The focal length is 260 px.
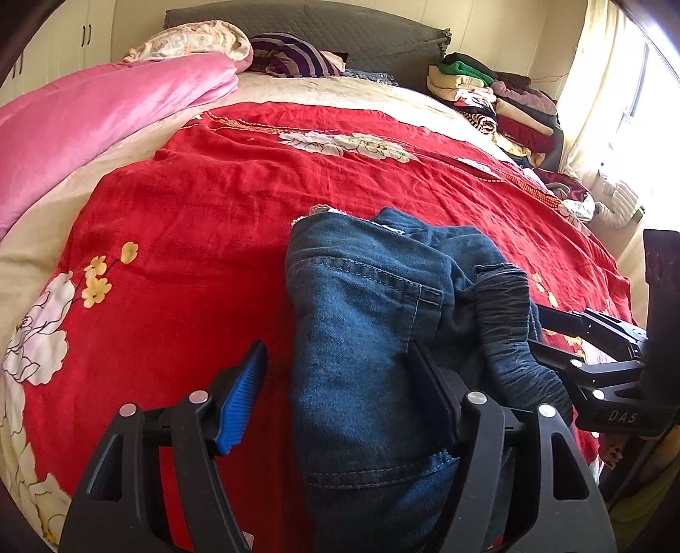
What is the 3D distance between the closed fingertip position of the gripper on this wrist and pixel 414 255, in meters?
0.065

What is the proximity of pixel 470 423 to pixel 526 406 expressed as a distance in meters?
0.048

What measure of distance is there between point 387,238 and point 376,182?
0.150 metres

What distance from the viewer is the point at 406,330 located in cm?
11.7

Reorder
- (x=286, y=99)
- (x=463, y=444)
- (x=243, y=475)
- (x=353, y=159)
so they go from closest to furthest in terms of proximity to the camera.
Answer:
(x=463, y=444) < (x=243, y=475) < (x=353, y=159) < (x=286, y=99)

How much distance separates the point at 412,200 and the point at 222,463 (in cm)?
27.5

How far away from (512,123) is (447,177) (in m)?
1.553

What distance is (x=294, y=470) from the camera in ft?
0.316

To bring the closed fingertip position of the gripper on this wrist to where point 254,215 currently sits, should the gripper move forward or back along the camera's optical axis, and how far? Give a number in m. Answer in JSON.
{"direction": "forward", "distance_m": 0.064}

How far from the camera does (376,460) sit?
6.8 centimetres

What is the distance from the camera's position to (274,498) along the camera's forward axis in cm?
8.5

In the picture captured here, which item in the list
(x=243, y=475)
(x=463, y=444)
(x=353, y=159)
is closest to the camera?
(x=463, y=444)

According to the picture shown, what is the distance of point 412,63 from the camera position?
4.378 ft

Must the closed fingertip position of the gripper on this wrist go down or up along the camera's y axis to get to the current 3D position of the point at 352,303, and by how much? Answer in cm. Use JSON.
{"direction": "up", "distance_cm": 2.5}

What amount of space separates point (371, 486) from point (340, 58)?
1.976 meters

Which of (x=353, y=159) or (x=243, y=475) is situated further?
(x=353, y=159)

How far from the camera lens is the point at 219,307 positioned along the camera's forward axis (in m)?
0.145

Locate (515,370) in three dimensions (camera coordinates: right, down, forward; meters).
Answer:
(0.081, 0.041, 0.094)

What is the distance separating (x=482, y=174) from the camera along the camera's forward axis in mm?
378

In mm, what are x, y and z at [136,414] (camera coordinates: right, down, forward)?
(-64, 42, 56)

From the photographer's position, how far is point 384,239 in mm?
144

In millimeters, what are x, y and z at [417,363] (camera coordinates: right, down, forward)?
(31, 32, 94)

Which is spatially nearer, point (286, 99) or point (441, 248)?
point (441, 248)

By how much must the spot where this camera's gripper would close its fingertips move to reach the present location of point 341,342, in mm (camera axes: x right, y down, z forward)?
(2, -11, -31)

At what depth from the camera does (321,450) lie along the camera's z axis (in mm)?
73

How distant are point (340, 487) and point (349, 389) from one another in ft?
0.117

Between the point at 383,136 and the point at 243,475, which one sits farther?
the point at 383,136
